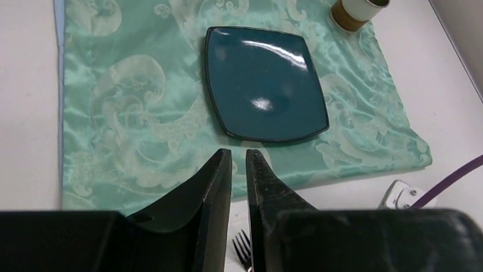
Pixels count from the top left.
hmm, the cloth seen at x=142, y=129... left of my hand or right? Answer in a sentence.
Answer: Relative to my fingers, the cloth seen at x=142, y=129 is on my left.
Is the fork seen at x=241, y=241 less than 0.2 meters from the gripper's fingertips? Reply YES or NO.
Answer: NO
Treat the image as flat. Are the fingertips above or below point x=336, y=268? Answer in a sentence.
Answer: In the image, the fingertips are above point x=336, y=268.
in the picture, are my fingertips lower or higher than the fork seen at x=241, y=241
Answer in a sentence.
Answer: In the picture, the fingertips appear higher than the fork seen at x=241, y=241.
